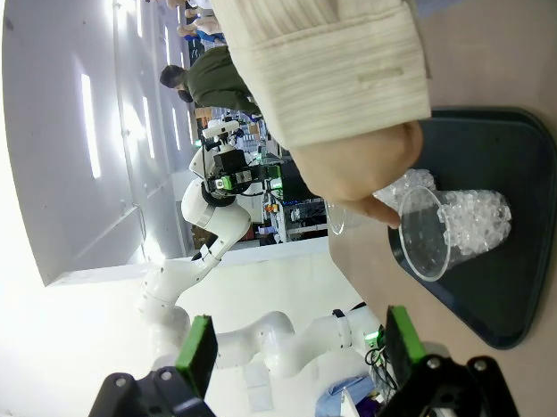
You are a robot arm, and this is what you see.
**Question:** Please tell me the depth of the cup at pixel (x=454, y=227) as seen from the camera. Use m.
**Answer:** 0.29

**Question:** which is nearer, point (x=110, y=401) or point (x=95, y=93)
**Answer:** point (x=110, y=401)

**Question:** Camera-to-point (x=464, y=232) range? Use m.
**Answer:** 0.28

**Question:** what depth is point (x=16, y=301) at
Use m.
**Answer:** 1.30

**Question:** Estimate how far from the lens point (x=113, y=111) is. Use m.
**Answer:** 3.40

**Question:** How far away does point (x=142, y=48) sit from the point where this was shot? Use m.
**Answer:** 4.05

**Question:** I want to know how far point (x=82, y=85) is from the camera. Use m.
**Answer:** 2.69

